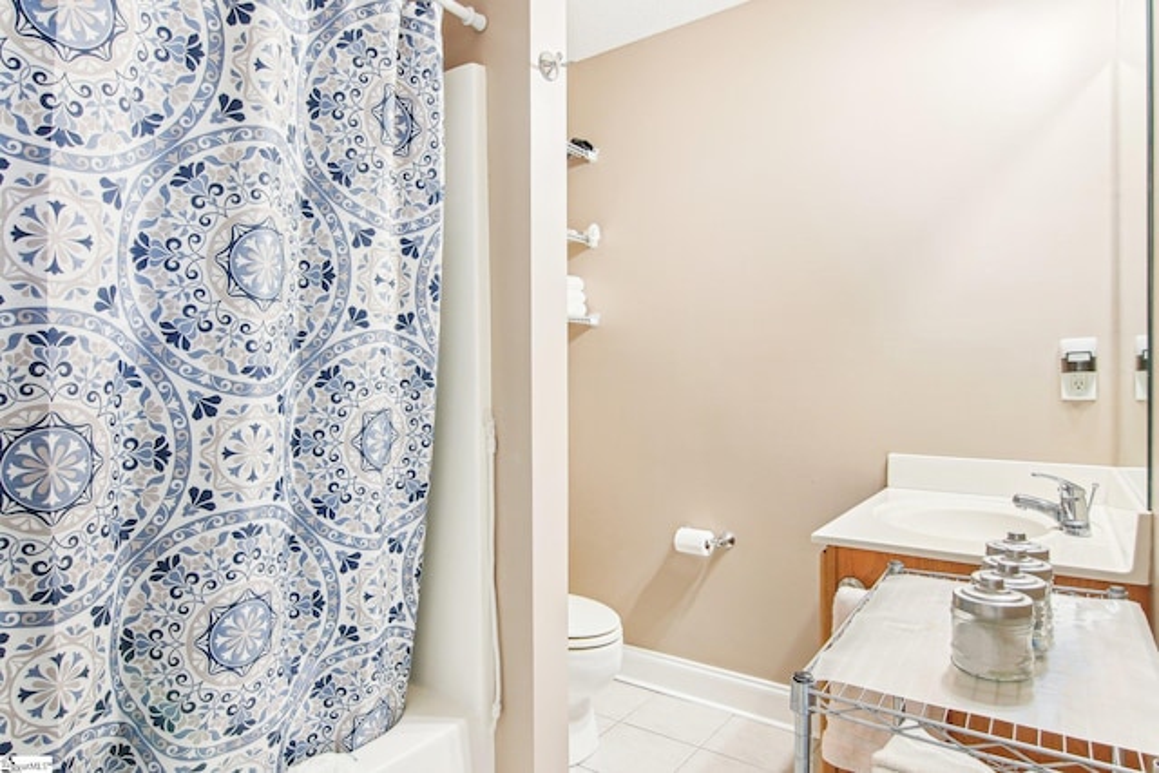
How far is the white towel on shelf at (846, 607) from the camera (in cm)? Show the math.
Endpoints: (867, 589), (831, 631)
Physical span ~ 13.1 cm
Apparent span = sqrt((867 - 831)**2 + (631 - 589)**2) = 55 px
Focal length ~ 660 px
Distance from the camera = focal length * physical span / apparent span = 660 * 13.1 / 55 = 157.2 cm
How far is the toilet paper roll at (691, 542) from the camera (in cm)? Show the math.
Endpoints: (673, 539), (716, 545)
Physical span ~ 16.3 cm
Apparent span = sqrt((716 - 673)**2 + (545 - 539)**2) = 43 px
Distance from the camera = focal length * physical span / apparent span = 660 * 16.3 / 43 = 250.2 cm
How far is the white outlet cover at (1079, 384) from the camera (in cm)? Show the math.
Endpoints: (1060, 385), (1097, 385)
Physical span ~ 10.5 cm
Apparent span = 1097 - 1060 = 37 px
Distance from the camera = focal length * physical span / apparent span = 660 * 10.5 / 37 = 187.3 cm
